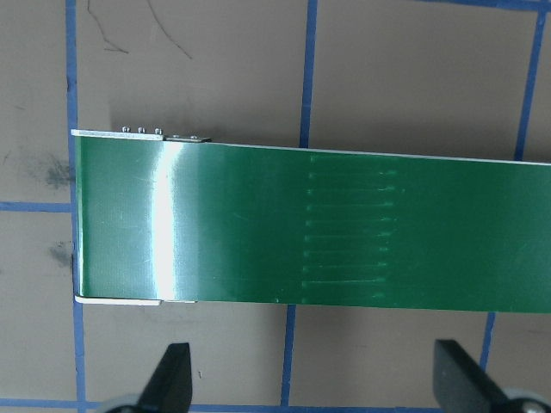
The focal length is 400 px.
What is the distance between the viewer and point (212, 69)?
16.24 inches

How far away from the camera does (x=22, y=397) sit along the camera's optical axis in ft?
1.525

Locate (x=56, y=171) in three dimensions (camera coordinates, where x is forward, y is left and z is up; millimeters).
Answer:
(422, 237, 36)

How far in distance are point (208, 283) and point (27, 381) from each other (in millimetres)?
275

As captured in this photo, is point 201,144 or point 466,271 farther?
point 466,271

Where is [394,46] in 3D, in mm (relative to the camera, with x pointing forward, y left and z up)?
(418, -121, 168)

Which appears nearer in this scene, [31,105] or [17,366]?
[31,105]

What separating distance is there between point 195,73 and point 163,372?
0.350 meters

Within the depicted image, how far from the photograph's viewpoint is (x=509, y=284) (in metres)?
0.399

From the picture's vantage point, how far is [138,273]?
0.372 m

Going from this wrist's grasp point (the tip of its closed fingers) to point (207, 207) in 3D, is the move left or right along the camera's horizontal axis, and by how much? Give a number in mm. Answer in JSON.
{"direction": "left", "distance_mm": 78}

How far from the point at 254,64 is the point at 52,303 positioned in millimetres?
347

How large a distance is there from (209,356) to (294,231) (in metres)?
0.203

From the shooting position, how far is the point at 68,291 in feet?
1.462

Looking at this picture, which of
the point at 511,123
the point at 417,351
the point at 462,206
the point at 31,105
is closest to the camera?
the point at 462,206

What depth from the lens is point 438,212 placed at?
0.382 metres

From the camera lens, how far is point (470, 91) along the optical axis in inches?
16.93

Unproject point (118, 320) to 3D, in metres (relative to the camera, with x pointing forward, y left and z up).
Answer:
(0.454, 0.184, -0.131)

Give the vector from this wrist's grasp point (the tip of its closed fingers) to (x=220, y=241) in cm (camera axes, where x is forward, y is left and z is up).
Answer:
(21.3, 6.7, 2.5)

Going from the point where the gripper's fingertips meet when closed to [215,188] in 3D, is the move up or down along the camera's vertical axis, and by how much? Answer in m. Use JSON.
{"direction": "up", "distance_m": 0.074}

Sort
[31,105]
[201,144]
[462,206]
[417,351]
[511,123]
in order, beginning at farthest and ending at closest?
[417,351], [511,123], [31,105], [462,206], [201,144]

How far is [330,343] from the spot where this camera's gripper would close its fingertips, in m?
0.333

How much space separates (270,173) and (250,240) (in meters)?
0.066

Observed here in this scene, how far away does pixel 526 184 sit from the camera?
38.5 centimetres

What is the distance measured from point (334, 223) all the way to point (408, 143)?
0.137 meters

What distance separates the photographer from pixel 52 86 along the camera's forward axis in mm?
407
